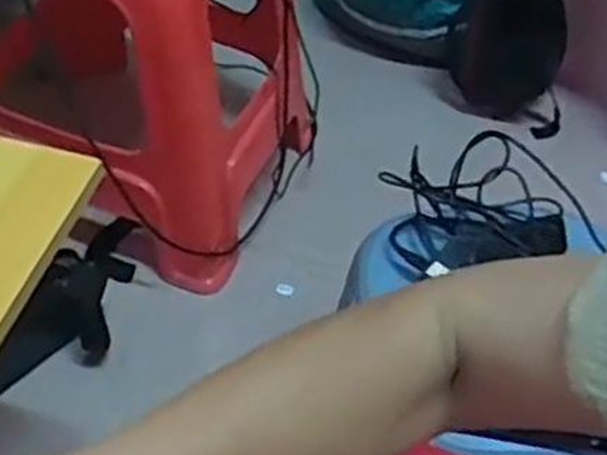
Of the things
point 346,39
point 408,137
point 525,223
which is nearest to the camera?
point 525,223

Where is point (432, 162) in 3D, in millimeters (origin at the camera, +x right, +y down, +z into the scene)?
(178, -91, 1205)

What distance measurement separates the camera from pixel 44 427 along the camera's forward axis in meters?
0.997

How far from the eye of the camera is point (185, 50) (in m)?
0.900

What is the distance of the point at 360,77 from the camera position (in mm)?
1288

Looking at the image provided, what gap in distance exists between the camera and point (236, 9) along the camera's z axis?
1164 mm

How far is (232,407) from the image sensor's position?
15.69 inches

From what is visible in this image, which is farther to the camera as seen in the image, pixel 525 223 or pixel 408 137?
pixel 408 137

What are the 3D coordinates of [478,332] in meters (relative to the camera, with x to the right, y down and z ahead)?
(0.075, 0.044, 0.384)

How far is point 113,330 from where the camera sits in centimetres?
106.0

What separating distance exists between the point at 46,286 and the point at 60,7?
0.333 metres

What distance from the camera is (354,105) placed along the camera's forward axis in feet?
4.047

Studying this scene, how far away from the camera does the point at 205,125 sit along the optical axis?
3.215 ft

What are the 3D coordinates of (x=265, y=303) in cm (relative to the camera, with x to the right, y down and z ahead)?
(-4.9, 9.4, 111.8)

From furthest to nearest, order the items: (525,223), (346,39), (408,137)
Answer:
(346,39)
(408,137)
(525,223)

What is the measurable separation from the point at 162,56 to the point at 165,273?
0.318 metres

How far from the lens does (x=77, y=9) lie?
3.346 ft

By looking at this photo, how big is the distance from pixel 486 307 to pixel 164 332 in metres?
0.750

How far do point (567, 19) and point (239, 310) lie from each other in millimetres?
607

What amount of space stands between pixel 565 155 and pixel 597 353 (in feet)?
3.169

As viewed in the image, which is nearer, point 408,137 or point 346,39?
point 408,137

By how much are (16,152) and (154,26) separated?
0.329 meters
